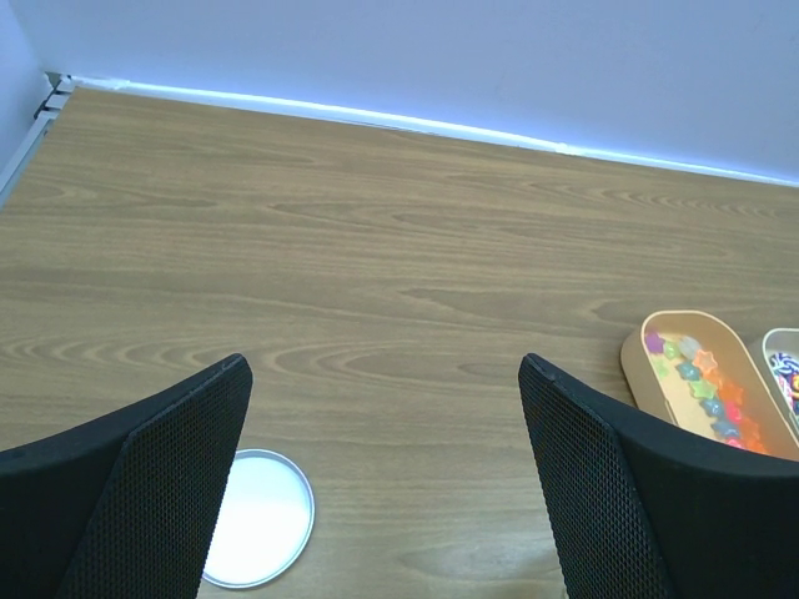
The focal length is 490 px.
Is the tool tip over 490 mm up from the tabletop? No
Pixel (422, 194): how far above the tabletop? 0 mm
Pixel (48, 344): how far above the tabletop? 0 mm
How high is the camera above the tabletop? 365 mm
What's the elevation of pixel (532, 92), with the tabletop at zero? 55 mm
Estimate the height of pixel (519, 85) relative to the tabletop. 61 mm
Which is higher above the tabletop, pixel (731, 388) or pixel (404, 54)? Pixel (404, 54)
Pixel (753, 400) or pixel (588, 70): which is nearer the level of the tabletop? Pixel (753, 400)
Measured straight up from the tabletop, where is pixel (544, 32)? 124 mm
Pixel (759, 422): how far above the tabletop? 21 mm
